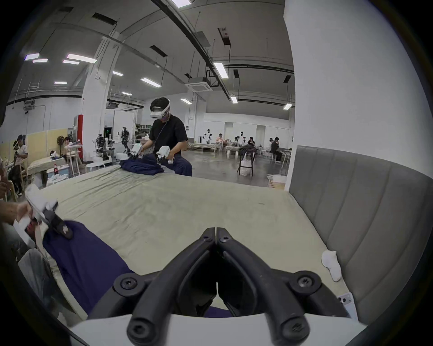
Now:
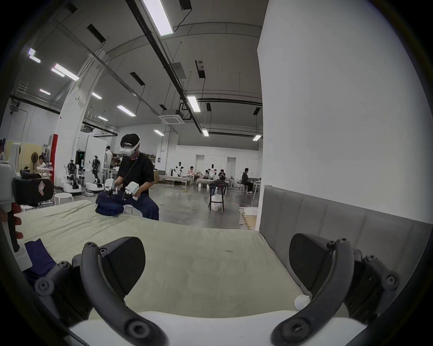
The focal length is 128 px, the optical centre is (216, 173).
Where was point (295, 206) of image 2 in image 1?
[327, 161]
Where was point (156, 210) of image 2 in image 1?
[190, 168]
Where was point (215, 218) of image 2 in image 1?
[244, 182]
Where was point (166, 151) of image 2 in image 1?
[194, 118]
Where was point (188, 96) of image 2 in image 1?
[214, 63]
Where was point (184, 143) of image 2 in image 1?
[212, 111]
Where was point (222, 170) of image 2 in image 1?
[251, 138]
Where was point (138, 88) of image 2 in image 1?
[161, 60]
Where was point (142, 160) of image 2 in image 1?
[173, 121]
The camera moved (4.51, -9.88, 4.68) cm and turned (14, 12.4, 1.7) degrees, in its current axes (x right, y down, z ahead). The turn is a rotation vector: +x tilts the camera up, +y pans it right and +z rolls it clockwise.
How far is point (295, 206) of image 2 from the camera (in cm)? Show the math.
Match in image 1: (327, 161)
Lens distortion: too large to triangulate
Estimated depth ≈ 51.4 cm
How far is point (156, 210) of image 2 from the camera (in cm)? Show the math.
Match in image 1: (190, 168)
Lens distortion: too large to triangulate
Estimated depth ≈ 117.3 cm
